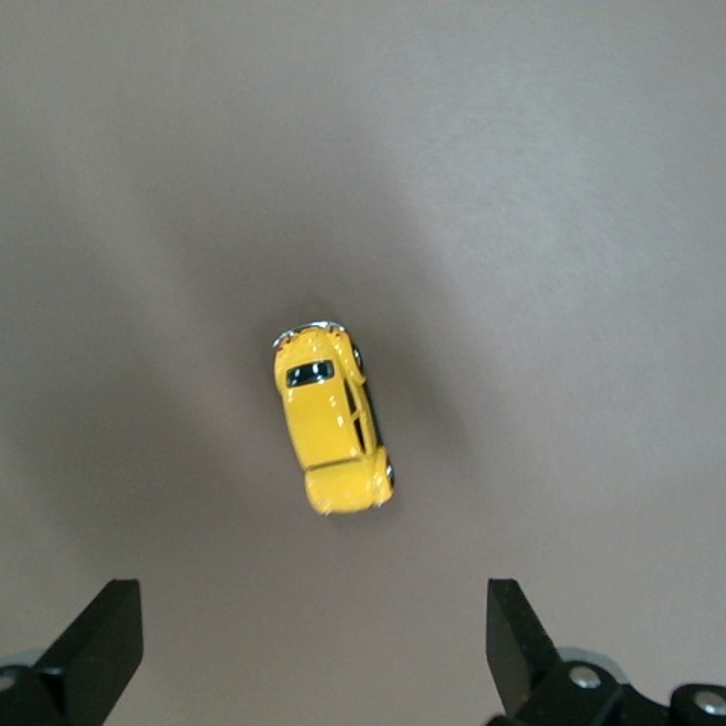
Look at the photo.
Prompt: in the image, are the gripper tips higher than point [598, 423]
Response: No

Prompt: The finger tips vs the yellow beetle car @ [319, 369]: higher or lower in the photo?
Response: Lower

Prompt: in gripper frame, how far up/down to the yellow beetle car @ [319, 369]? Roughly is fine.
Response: Up: 2 in

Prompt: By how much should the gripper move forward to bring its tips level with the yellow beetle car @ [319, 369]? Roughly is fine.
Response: Around 6 in

